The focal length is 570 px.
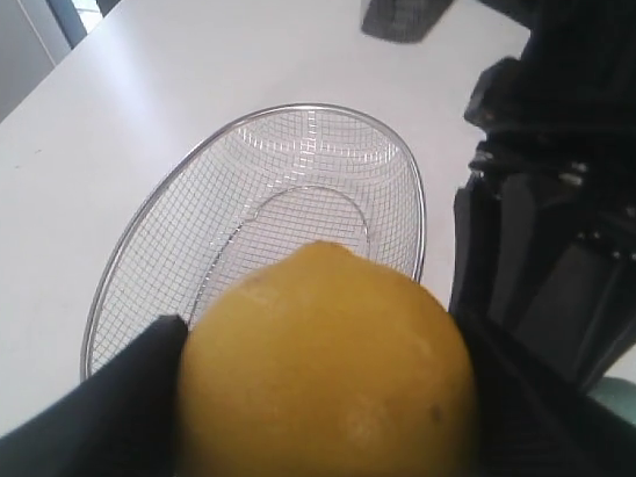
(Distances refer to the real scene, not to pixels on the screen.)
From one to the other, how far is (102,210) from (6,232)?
0.090 meters

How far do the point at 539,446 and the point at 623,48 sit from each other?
0.374ft

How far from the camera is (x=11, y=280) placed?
49.3 cm

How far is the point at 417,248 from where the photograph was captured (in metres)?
0.379

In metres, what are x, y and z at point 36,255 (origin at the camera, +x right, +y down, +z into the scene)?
(-0.247, 0.015, 0.506)

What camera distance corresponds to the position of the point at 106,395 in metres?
0.086

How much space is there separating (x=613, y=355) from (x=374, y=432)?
0.352 ft

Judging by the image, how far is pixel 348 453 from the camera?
86 millimetres

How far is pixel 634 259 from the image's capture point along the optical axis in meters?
0.155

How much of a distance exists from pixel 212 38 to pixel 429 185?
13.92 inches

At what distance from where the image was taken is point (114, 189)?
0.543 m

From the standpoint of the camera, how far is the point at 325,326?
0.094 m

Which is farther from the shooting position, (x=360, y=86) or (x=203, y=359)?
(x=360, y=86)

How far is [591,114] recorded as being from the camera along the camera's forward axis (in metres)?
0.154

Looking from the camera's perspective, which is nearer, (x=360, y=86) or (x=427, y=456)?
(x=427, y=456)

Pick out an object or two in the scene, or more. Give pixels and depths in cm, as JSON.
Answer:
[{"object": "lemon", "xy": [325, 380], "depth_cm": 8.9}]

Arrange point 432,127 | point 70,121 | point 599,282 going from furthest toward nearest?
point 70,121
point 432,127
point 599,282

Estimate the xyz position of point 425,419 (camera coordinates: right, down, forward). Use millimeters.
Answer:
(16, 28, 90)
